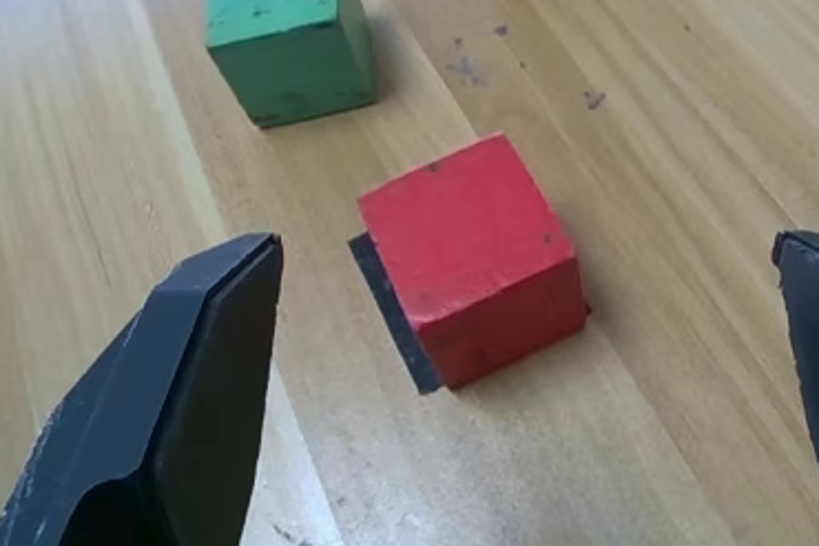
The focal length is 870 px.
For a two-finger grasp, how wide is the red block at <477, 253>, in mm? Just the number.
41
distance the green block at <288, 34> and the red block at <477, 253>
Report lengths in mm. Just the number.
100
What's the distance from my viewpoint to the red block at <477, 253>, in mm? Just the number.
203
